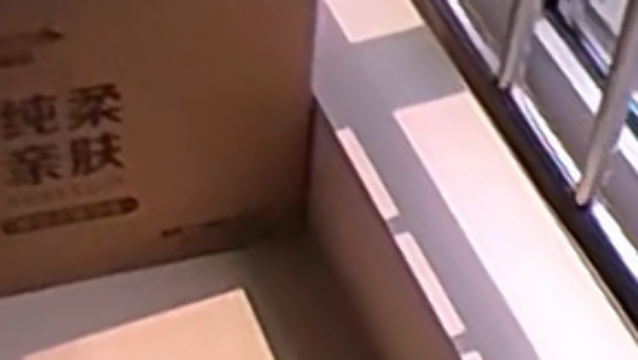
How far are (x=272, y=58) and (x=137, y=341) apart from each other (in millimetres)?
276

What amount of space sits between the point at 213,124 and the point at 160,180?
7.6cm

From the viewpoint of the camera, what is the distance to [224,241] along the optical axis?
1.363 metres

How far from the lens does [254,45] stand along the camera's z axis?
3.908ft

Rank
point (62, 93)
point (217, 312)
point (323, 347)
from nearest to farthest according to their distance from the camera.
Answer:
point (62, 93) < point (217, 312) < point (323, 347)

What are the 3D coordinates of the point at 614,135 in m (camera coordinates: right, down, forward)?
(0.193, -0.029, 0.990)

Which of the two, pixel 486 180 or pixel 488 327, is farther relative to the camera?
pixel 486 180

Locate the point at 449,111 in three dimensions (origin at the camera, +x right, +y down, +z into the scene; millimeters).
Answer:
(114, -60, 1321)

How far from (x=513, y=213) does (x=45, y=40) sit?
47.8 centimetres

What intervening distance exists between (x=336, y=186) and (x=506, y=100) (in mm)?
245

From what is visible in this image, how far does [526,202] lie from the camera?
54.01 inches

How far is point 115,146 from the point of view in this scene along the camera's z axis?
124.1 cm

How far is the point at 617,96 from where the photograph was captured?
96.9cm

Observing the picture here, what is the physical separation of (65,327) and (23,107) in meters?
0.264

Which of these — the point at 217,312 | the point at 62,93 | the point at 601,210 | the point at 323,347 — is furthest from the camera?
the point at 323,347

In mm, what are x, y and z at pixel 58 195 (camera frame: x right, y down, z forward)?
(-223, 13, 1268)

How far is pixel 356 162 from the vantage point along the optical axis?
1.305m

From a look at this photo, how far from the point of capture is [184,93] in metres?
1.208

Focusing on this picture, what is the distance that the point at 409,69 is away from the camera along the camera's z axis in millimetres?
1306

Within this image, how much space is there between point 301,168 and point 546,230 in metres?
0.238

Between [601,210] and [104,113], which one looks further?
[104,113]

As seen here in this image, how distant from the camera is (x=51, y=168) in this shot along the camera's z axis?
4.073 feet

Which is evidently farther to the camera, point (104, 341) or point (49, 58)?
point (104, 341)
